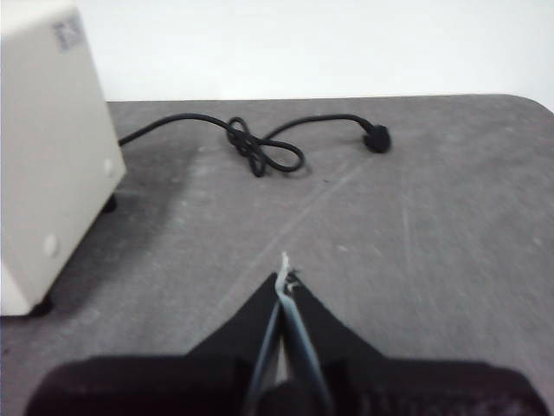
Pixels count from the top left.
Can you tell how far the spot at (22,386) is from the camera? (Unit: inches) 10.4 inches.
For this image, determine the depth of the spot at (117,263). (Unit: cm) 36.2 centimetres.
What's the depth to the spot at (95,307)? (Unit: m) 0.320 metres.
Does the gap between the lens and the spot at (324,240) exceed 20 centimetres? Yes.
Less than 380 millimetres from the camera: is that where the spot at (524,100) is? No.
